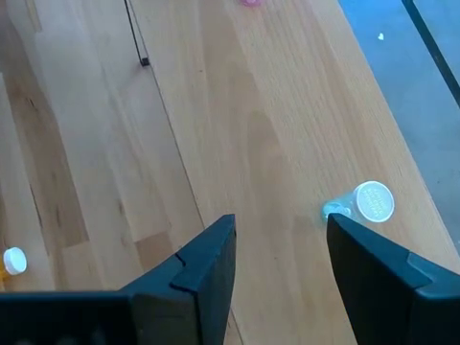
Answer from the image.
Input: how far do the fingers have to go forward to get to the orange bottle at (x=7, y=264)
Measure in cm. Roughly is fine. Just the number.
Output: 17
Input: With depth held fixed, what translation aligns the gripper with the orange bottle at (x=7, y=264)? Measure in cm. Roughly is fine.
Output: left 27, down 15
